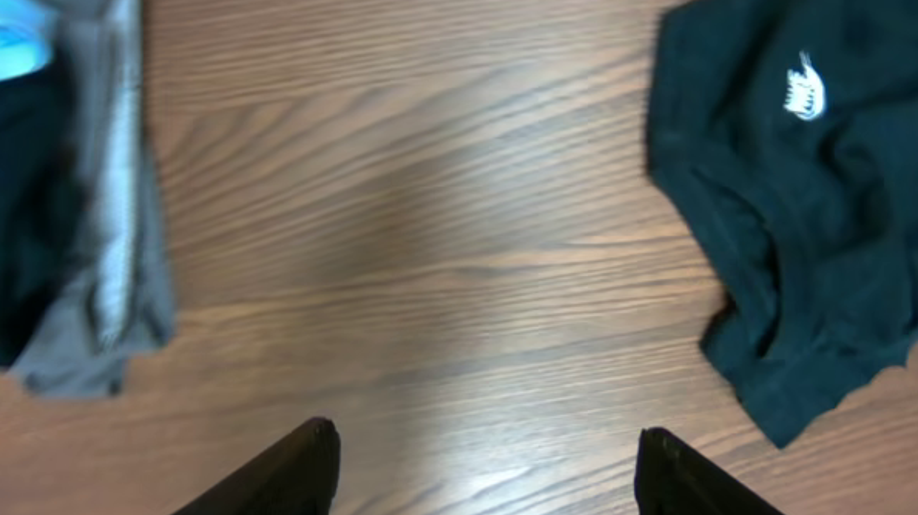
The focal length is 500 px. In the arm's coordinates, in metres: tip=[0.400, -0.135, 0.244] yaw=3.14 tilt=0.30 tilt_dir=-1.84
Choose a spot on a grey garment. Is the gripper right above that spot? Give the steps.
Grey garment: at (107, 323)
Spot straight below the gripper: (460, 257)
Gap right in the picture ~ -0.215 m
Gap up in the picture ~ -0.034 m
Picture right, in the arm's axes = (cos(yaw), sin(yaw)) = (cos(3.14), sin(3.14)) = (-1.000, 0.002)
Picture up, in the arm's axes = (-sin(yaw), cos(yaw)) = (-0.002, -1.000)
Move = gap right * picture right + gap up * picture up = -0.215 * (-1.000, 0.002) + (-0.034) * (-0.002, -1.000) = (0.215, 0.034) m
Target = tip + move = (0.400, -0.135) + (0.215, 0.034) = (0.615, -0.101) m
Length of the move = sqrt(0.215**2 + 0.034**2) = 0.218 m
Lined up (within 0.02 m)? 0.218 >= 0.02, so no
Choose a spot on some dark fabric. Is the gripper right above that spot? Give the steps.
Dark fabric: at (830, 202)
Spot straight below the gripper: (460, 257)
Gap right in the picture ~ 0.242 m
Gap up in the picture ~ 0.040 m
Picture right, in the arm's axes = (cos(yaw), sin(yaw)) = (cos(3.14), sin(3.14)) = (-1.000, 0.002)
Picture up, in the arm's axes = (-sin(yaw), cos(yaw)) = (-0.002, -1.000)
Move = gap right * picture right + gap up * picture up = 0.242 * (-1.000, 0.002) + 0.040 * (-0.002, -1.000) = (-0.242, -0.040) m
Target = tip + move = (0.400, -0.135) + (-0.242, -0.040) = (0.158, -0.175) m
Length of the move = sqrt((-0.242)**2 + (-0.040)**2) = 0.245 m
Lined up (within 0.02 m)? 0.245 >= 0.02, so no
